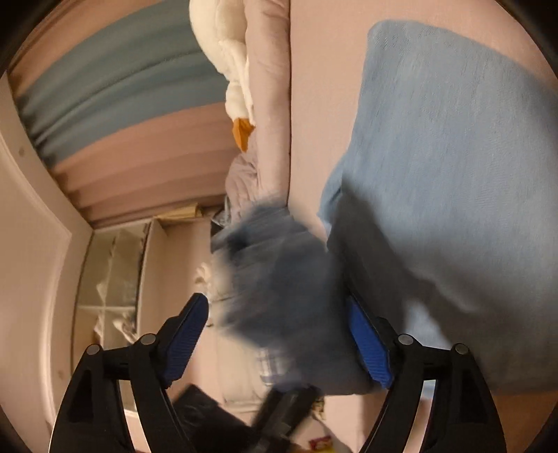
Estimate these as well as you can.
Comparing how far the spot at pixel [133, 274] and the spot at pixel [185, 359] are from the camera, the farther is the spot at pixel [133, 274].
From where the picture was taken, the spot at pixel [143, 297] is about 1265 millimeters away.
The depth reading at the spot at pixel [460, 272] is 73 millimeters.
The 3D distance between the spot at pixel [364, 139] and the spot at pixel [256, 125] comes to 407 millimeters.
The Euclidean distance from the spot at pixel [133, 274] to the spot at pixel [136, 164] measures 819 millimeters.
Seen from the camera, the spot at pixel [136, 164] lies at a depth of 1229 millimeters.
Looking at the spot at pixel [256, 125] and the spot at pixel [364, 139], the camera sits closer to the spot at pixel [364, 139].
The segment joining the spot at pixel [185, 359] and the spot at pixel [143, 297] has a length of 1541 millimeters.
